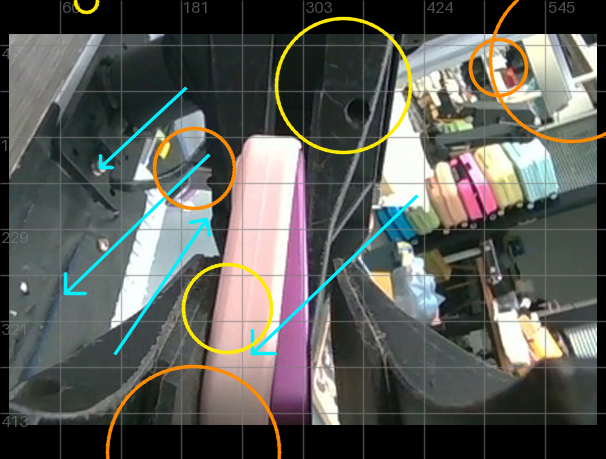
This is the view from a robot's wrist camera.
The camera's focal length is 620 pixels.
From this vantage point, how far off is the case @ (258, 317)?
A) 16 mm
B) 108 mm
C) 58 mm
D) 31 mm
B) 108 mm

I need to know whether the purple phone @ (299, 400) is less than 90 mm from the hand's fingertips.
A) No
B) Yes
B) Yes

